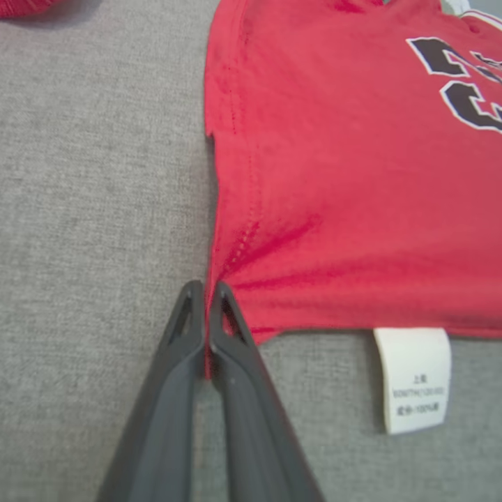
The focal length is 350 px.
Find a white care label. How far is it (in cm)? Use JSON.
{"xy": [414, 379], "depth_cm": 10.0}
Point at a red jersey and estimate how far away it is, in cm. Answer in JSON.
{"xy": [395, 195], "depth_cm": 13.7}
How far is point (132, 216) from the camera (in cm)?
11.5
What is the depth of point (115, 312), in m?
0.100
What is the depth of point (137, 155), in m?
0.129
